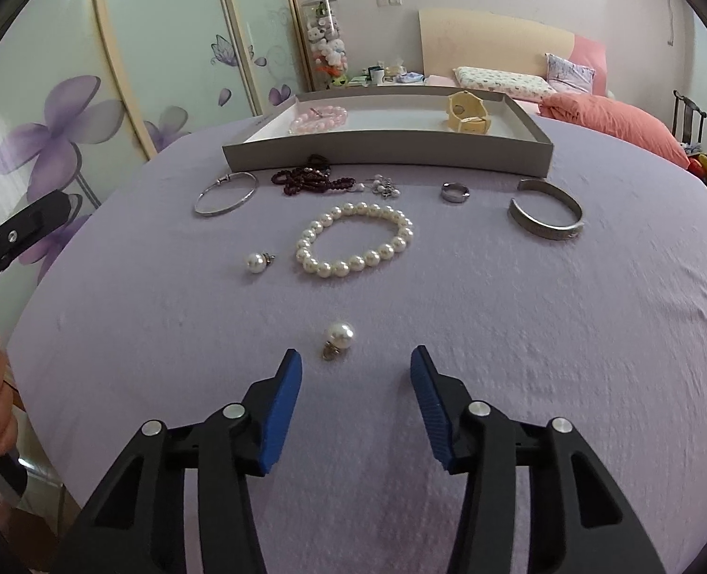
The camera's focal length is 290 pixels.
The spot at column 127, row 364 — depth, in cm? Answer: 15 cm
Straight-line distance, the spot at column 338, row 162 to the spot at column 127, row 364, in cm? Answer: 24 cm
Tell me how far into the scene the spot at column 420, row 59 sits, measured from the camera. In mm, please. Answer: 1573 mm
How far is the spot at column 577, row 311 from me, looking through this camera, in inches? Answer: 5 in
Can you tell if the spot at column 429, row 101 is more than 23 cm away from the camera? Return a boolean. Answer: true
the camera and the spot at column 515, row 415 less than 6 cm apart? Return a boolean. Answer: false
